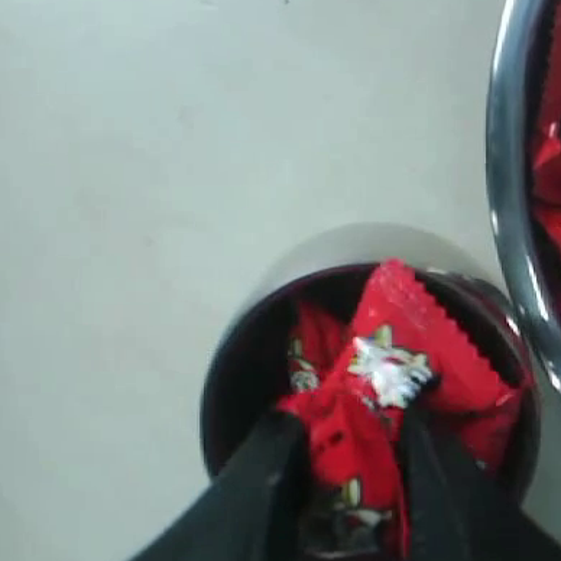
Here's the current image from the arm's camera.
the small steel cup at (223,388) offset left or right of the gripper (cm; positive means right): -2.6
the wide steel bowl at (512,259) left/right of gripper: right
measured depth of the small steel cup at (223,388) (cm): 14.8
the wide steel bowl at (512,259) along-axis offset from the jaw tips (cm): 6.3
